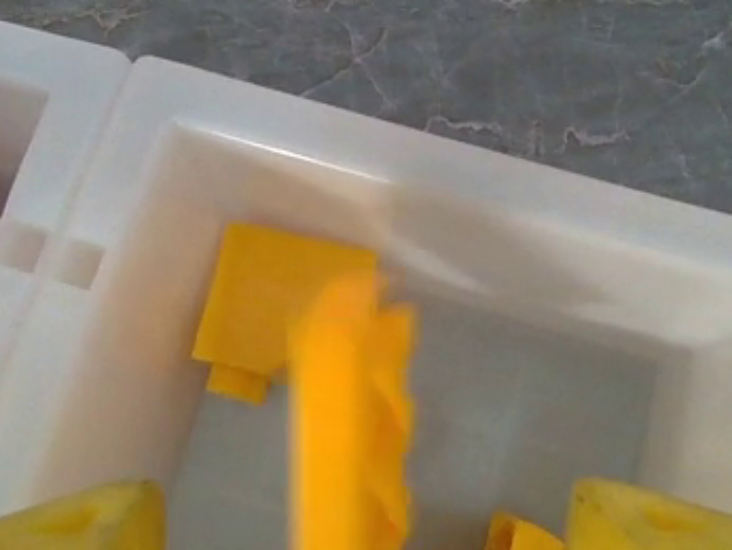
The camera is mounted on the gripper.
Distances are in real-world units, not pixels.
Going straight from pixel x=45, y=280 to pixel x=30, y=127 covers 0.040 meters.
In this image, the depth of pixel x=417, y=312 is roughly 0.195 meters.
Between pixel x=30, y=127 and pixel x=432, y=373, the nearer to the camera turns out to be pixel x=30, y=127.
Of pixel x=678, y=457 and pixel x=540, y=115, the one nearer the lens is pixel x=678, y=457.
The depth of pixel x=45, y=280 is 0.123 meters.
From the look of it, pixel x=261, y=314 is 0.162 meters from the camera.
